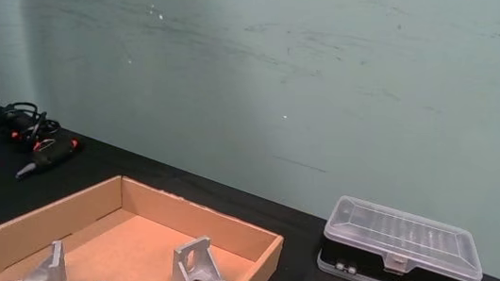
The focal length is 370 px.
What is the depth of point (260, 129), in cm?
78.2
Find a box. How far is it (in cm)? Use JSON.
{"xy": [377, 246], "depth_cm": 36.3}
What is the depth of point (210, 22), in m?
0.75
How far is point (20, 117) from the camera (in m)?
0.50
